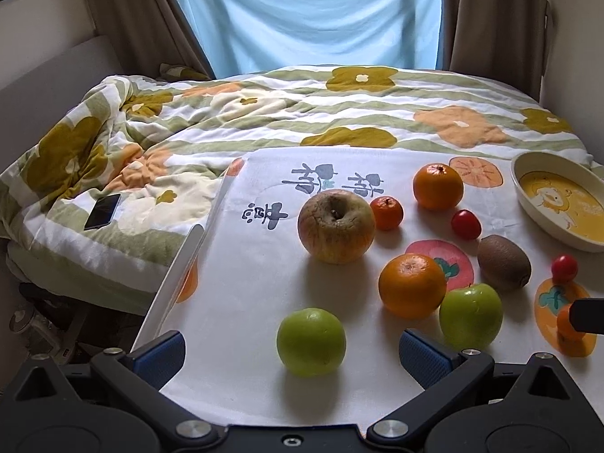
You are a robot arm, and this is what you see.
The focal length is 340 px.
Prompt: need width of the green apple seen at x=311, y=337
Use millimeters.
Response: 51mm, roughly.

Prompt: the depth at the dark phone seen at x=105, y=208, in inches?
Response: Looks like 30.7in.

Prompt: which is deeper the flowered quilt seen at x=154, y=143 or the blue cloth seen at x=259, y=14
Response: The blue cloth, I'd say.

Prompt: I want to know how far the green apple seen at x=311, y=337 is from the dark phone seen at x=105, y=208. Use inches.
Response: Straight line: 30.4in.

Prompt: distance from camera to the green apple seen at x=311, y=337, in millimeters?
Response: Somewhere near 231mm.

